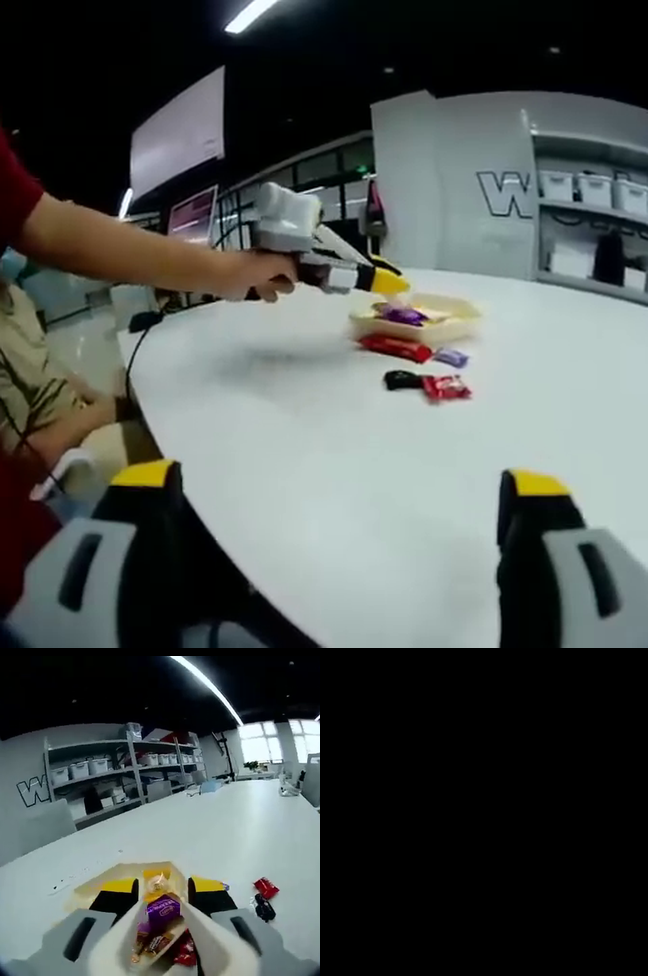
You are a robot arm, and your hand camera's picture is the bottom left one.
Prompt: So which is further, the point at (112, 780) or the point at (128, 722)? Reply in plain English.
Response: The point at (112, 780), by depth.

Prompt: Find the depth of the point at (102, 793). Reply in plain English.
Response: The point at (102, 793) sits about 2.48 meters away.

Prompt: Which one's nearer, the point at (143, 795) or the point at (127, 877)? Reply in plain English.
Response: The nearer one is the point at (127, 877).

Prompt: What's the distance to the point at (102, 723) from the camera position? Reply in plain English.
Response: The point at (102, 723) sits about 2.33 meters away.

Prompt: How far does the camera sit from the point at (205, 900)? Reply in plain English.
Response: I'd say 0.06 meters.

Prompt: How far from the point at (102, 723) is the point at (112, 780)? Reply in plain English.
Response: approx 1.31 meters

